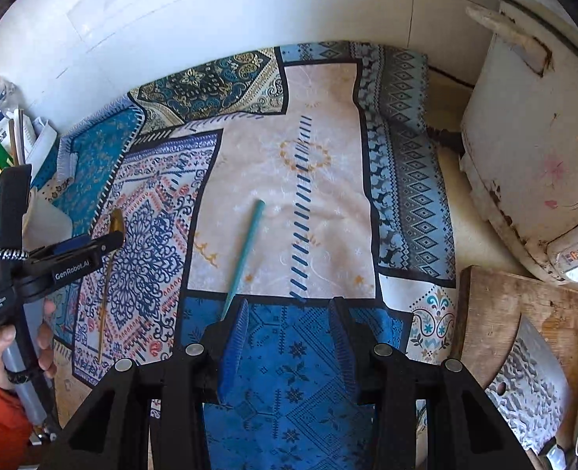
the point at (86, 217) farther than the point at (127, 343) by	8 cm
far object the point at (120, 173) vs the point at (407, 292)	the point at (120, 173)
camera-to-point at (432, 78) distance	20 cm
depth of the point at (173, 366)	6 cm
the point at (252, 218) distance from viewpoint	22 cm
